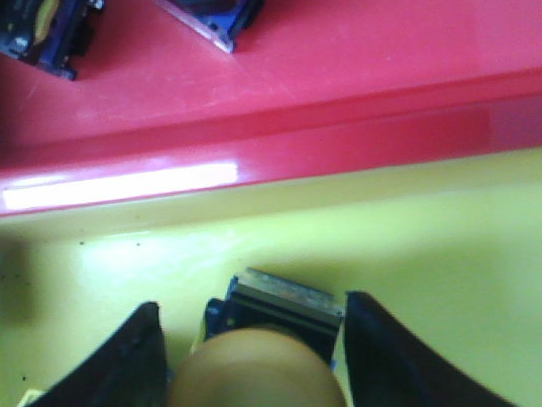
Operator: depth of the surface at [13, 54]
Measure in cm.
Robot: Roughly 13.7 cm
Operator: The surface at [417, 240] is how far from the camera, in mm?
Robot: Roughly 170 mm
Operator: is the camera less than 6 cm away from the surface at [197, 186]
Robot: No
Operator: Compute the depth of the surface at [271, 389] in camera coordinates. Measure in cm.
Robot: Roughly 9.7 cm
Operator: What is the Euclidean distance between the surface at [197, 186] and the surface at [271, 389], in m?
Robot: Roughly 0.064 m
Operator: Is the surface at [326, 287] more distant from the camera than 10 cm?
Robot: Yes
